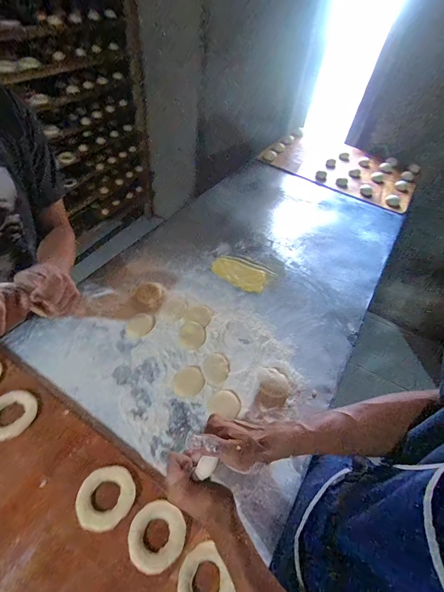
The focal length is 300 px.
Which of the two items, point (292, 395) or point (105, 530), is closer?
point (105, 530)

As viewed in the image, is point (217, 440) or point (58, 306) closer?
point (217, 440)

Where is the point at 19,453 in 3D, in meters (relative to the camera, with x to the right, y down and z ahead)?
(-0.318, 0.247, 0.465)

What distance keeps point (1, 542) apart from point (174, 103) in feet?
3.462

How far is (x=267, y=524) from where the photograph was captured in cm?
46.1

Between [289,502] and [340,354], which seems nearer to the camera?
[289,502]

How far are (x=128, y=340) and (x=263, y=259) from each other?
1.397 ft

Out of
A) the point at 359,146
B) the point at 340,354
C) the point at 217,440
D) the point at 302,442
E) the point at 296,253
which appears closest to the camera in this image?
the point at 217,440

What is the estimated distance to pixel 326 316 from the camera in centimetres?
72.3

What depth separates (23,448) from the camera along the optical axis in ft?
1.541

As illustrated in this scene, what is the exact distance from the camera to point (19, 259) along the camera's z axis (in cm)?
62.0

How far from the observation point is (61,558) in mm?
394

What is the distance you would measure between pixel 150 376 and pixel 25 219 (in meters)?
0.406

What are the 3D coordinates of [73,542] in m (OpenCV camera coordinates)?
(-0.204, 0.337, 0.405)

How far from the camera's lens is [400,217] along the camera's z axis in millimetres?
1122

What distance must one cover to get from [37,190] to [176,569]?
691mm

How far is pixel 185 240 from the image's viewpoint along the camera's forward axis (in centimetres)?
86.5

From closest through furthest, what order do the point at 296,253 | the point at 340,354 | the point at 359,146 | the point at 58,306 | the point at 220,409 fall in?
the point at 58,306, the point at 220,409, the point at 340,354, the point at 296,253, the point at 359,146

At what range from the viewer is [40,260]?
65.3 centimetres

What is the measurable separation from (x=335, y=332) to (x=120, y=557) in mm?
574

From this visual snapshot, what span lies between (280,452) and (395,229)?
95.5cm

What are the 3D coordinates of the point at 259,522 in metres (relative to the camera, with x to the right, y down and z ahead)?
(0.058, 0.354, 0.462)

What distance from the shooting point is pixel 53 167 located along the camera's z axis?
2.079 feet
